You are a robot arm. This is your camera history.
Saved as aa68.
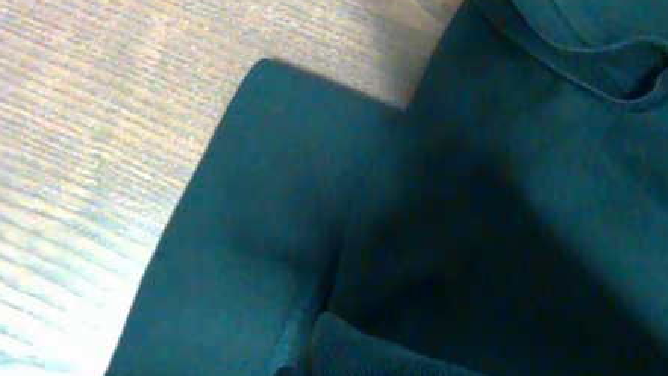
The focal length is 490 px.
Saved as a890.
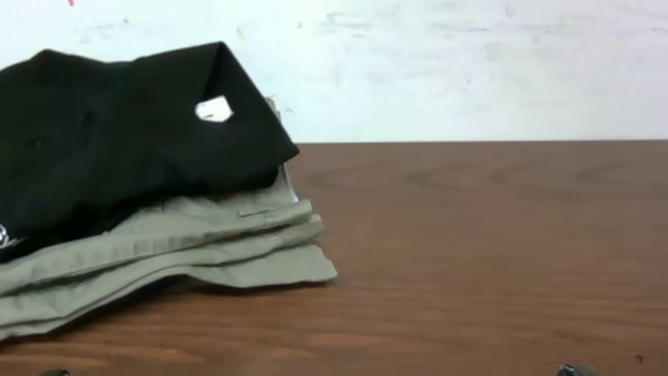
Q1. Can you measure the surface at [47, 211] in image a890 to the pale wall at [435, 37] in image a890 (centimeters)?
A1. 44.2 centimetres

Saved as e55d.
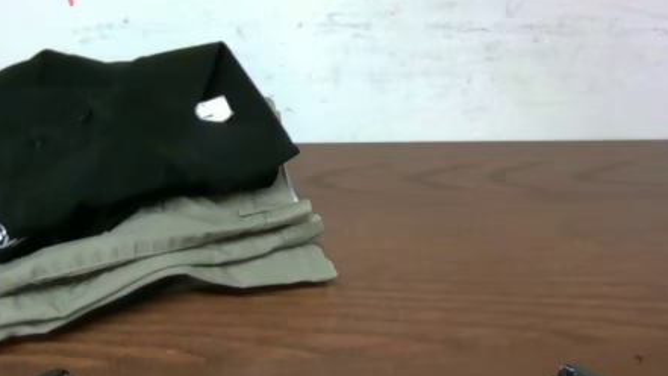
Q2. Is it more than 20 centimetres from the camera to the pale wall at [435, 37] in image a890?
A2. Yes

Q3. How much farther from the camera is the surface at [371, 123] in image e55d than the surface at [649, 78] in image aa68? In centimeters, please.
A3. 41.3 centimetres

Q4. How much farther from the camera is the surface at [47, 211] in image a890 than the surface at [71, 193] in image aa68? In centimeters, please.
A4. 10.9 centimetres

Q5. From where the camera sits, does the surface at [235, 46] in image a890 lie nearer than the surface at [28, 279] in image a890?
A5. No

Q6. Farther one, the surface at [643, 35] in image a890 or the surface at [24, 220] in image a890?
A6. The surface at [643, 35] in image a890

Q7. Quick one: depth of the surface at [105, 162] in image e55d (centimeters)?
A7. 32.3 centimetres

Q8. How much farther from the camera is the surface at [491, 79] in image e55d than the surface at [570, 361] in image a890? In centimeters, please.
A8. 28.1 centimetres

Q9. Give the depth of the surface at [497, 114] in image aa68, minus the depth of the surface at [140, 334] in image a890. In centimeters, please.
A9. -12.5 centimetres

